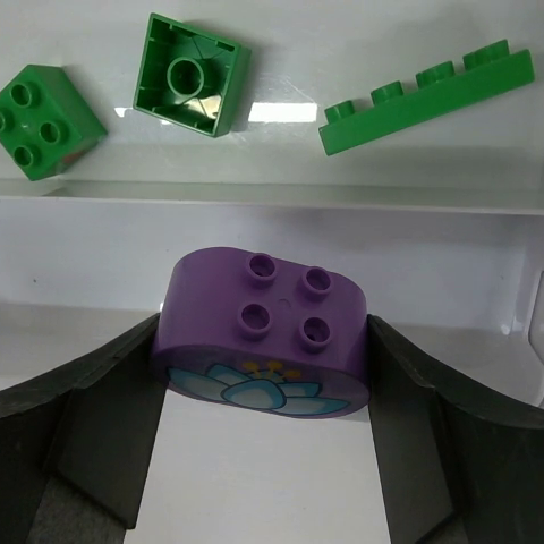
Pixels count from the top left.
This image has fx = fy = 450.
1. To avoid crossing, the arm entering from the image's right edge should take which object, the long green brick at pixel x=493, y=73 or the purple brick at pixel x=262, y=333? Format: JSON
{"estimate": "the long green brick"}
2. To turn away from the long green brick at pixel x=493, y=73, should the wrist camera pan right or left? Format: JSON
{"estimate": "left"}
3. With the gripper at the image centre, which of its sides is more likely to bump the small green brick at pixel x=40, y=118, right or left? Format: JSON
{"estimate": "left"}
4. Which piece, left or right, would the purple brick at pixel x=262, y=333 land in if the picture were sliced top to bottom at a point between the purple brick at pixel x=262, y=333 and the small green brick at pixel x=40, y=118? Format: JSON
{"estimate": "right"}
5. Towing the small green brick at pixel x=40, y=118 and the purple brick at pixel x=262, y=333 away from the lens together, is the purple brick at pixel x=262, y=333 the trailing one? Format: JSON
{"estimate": "yes"}
